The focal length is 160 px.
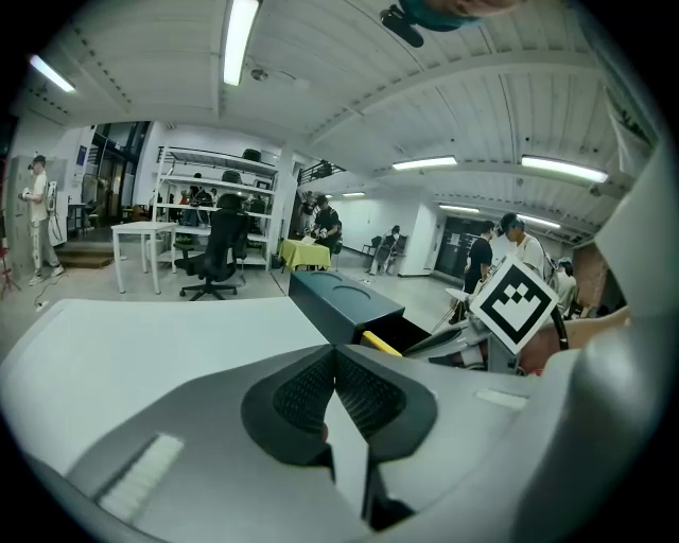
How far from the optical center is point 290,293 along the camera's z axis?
402 mm

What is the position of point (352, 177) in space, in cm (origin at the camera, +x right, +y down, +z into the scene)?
(63.5, -314.1, 511.3)

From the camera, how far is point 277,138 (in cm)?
261.3

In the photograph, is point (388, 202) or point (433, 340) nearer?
point (433, 340)

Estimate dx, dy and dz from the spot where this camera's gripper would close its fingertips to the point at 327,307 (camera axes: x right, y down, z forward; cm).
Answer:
(-2.1, 1.6, 16.4)

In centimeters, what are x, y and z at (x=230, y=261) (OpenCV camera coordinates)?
(-105.0, -6.3, 145.4)

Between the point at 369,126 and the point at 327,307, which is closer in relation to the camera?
the point at 327,307

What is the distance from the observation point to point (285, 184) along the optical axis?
2945mm

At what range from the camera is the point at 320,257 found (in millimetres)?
2628

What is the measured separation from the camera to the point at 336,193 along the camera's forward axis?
19.055 ft

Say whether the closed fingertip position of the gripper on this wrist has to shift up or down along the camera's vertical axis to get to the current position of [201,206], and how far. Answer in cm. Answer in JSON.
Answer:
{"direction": "up", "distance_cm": 99.4}

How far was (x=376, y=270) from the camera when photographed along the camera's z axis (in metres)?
4.156

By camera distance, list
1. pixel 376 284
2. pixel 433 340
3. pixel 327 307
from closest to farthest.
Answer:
pixel 433 340
pixel 327 307
pixel 376 284

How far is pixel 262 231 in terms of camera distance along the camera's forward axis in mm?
3293

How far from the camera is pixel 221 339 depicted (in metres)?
0.216

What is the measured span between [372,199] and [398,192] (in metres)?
0.964

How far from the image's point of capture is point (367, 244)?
18.301 feet

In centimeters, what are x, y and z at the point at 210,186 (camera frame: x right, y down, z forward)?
(-210.9, -139.3, 214.2)

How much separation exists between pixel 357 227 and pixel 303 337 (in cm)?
588.6

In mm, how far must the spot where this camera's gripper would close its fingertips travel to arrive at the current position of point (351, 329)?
126

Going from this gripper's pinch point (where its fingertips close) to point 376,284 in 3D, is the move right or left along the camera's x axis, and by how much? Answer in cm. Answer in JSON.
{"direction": "right", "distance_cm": 91.4}

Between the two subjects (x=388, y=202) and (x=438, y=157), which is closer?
(x=438, y=157)

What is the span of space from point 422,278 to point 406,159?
3.859 meters

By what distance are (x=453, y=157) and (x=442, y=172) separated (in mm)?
1401

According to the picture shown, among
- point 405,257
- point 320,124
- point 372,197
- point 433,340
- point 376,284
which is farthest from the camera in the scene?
point 372,197

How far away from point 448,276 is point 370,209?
153.83 inches

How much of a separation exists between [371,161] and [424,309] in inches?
141.75
